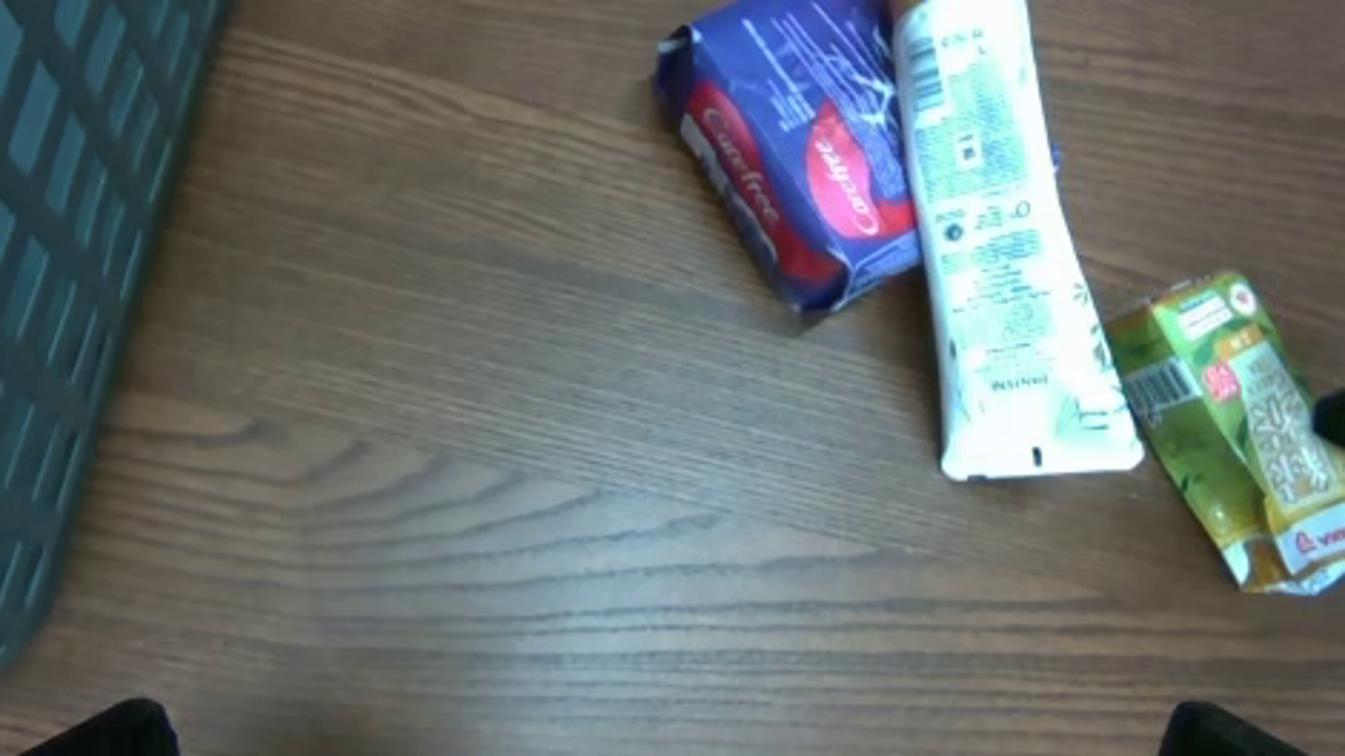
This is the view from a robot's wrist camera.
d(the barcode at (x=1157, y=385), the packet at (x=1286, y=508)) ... 67 mm
